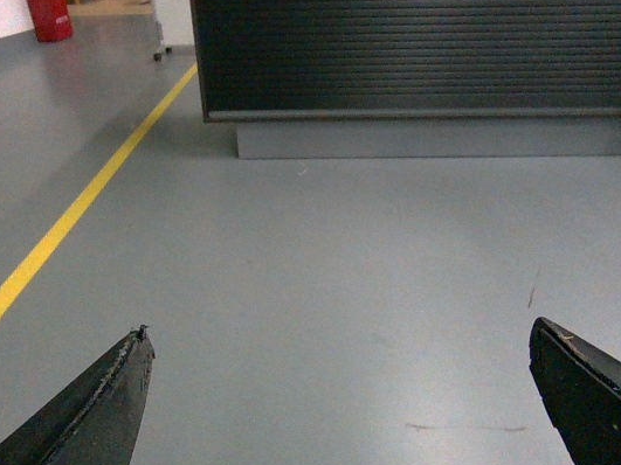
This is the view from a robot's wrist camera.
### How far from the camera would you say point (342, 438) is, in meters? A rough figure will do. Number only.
0.73

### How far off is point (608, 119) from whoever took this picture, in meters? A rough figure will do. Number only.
1.58

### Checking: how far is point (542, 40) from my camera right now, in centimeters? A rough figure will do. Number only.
139

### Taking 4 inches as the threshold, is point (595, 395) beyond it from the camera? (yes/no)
No.

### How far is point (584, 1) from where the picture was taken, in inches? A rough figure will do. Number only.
53

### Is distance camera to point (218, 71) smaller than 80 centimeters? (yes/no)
No.

